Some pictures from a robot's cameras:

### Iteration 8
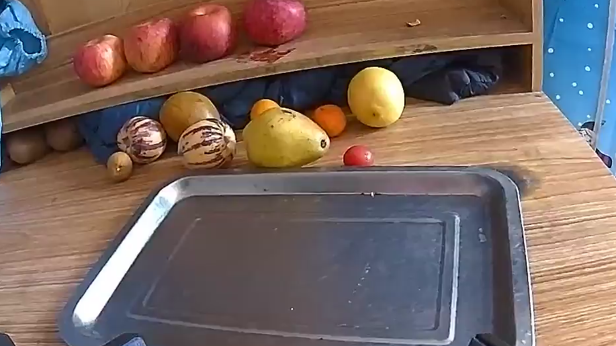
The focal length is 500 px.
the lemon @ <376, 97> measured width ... 5.5 centimeters

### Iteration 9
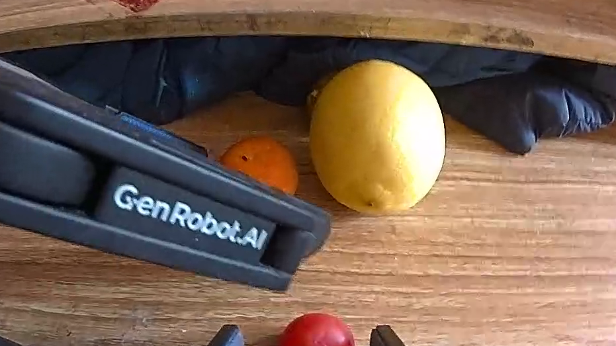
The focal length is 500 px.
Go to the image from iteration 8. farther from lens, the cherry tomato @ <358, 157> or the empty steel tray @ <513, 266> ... the cherry tomato
